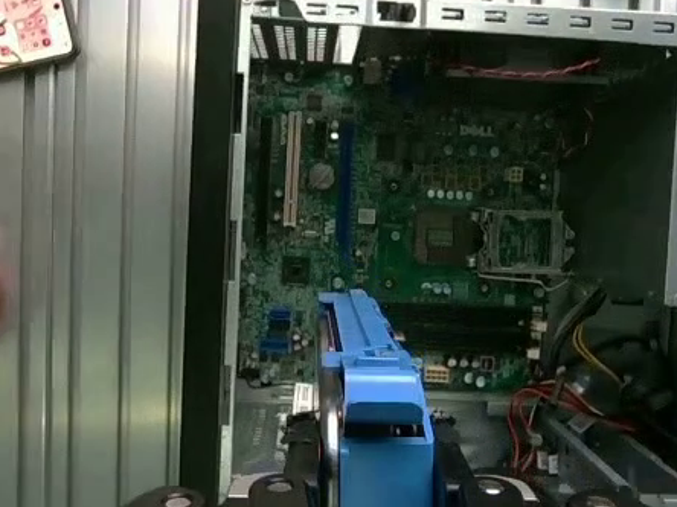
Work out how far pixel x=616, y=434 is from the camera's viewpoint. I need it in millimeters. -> 443 millimeters
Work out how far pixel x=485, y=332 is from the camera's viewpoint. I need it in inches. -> 18.5 inches
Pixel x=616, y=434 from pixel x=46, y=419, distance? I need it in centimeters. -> 43.7 centimeters
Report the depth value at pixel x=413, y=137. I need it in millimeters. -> 459 millimeters
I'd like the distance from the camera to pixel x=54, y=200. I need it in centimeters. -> 46.9 centimeters
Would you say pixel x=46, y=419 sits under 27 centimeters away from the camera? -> No
